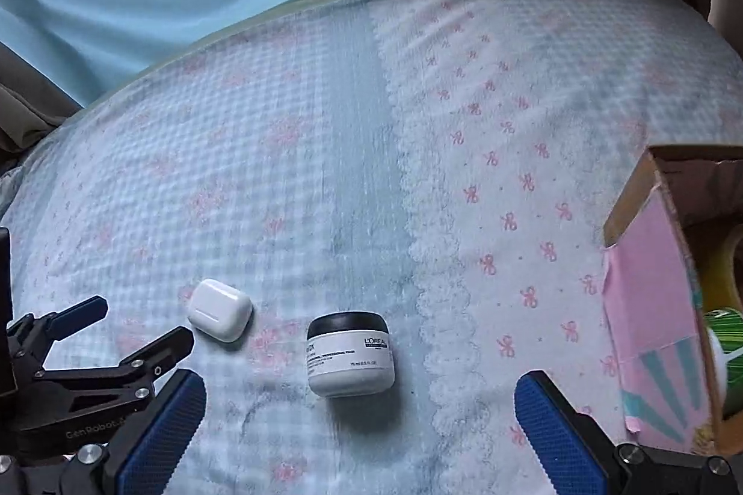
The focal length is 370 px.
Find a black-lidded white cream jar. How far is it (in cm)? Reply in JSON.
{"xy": [350, 354], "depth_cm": 21.1}
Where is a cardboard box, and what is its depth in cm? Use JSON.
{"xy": [651, 292], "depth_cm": 16.1}
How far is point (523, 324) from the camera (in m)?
0.23
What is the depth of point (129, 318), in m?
0.32
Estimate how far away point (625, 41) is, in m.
0.30
